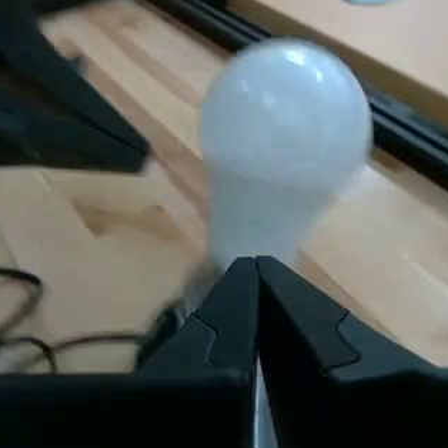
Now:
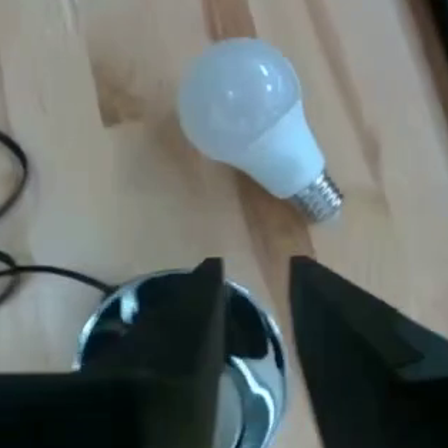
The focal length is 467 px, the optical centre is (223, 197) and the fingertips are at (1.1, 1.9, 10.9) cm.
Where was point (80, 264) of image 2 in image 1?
[100, 331]
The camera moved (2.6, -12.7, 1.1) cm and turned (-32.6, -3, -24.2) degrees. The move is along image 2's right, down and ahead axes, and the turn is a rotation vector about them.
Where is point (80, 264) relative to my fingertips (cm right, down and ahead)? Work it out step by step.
Match in image 1: (100, 331)
Lens distortion: small
With the camera's turn undone = (100, 331) rotated by (32.6, 3, 24.2) degrees = (135, 6)
Parallax in y = 6 - 264 = -258 px
Pixels from centre = 6 - 197 = -191 px
Depth = (focal length * move down - pixels from centre * move ahead) / parallax = (467 * (-12.7) - (-191) * 1.1) / (-258) = (-5930.9 - (-210.1)) / (-258) = -5720.8 / (-258) = 22.2 cm
Right of the camera = (x - centre x) * depth / focal length = (80 - 223) * 22.2 / 467 = -6.8 cm
Down from the camera = (y - centre y) * depth / focal length = (264 - 197) * 22.2 / 467 = 3.2 cm
Offset = (right, down, depth) - fingertips = (-6.8, 3.2, 22.2) - (1.1, 1.9, 10.9) = (-7.9, 1.3, 11.3) cm
Would the fingertips close on that exact spot? no
